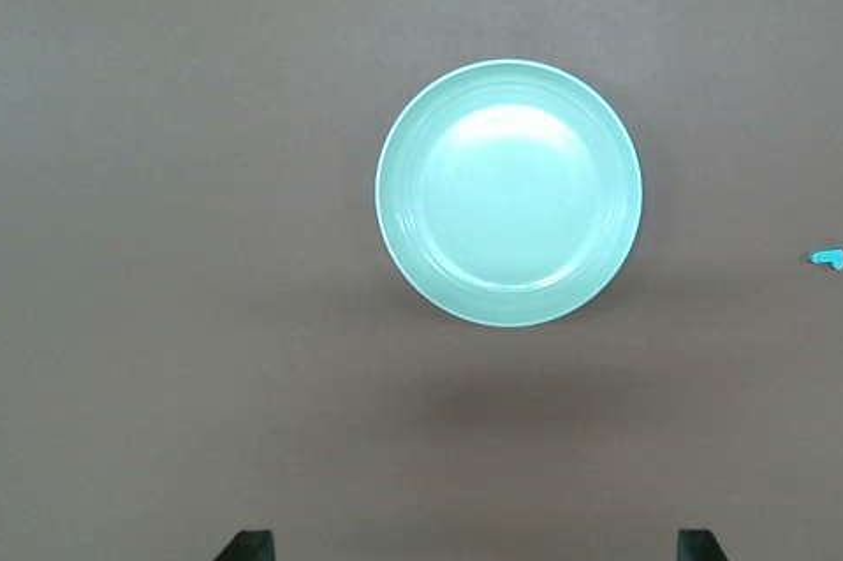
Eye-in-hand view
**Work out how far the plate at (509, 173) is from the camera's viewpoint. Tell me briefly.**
From the lens, the plate at (509, 173) is about 52.1 cm away.

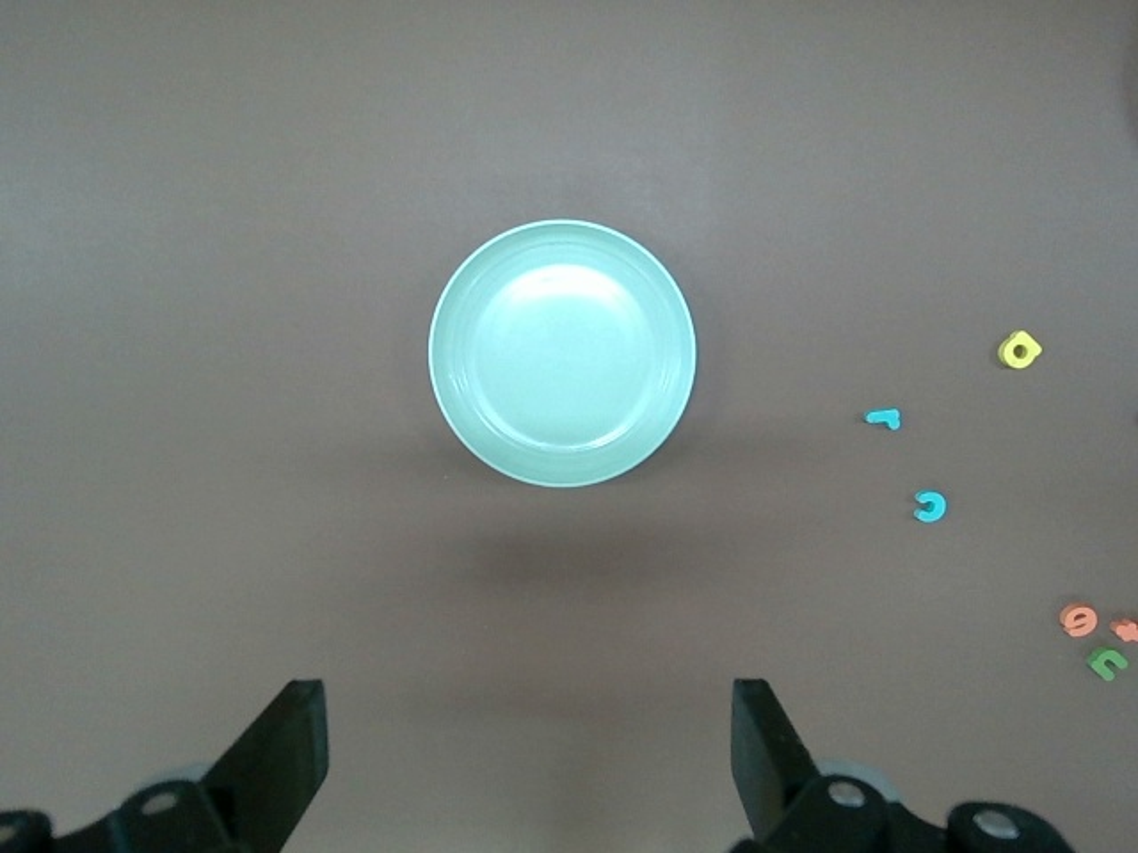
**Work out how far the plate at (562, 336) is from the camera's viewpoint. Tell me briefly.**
From the lens, the plate at (562, 336) is about 52.5 cm away.

